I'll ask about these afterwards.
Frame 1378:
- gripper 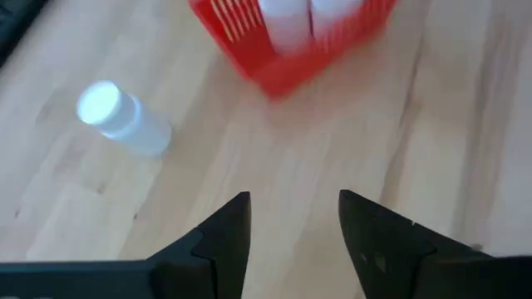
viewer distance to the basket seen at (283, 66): 18.9 cm
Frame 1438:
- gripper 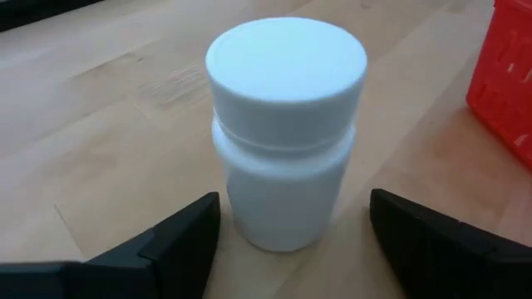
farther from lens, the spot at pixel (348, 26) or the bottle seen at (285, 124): The spot at pixel (348, 26)
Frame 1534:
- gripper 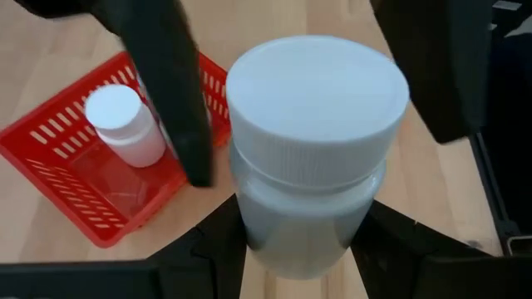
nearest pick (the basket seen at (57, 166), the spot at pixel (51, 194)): The spot at pixel (51, 194)
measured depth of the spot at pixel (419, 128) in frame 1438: 11.9 cm
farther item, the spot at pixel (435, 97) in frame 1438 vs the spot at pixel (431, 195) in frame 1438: The spot at pixel (435, 97) in frame 1438
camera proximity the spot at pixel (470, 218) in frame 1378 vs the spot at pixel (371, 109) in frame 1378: The spot at pixel (470, 218) in frame 1378
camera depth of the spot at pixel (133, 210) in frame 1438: 10.3 cm
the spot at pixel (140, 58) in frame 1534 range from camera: 5.7 cm
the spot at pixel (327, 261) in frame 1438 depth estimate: 8.8 cm
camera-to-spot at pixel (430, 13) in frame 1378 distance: 23.8 cm
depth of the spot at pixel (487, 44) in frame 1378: 21.7 cm
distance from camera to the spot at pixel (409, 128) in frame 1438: 12.0 cm
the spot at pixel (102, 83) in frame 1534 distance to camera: 21.5 cm
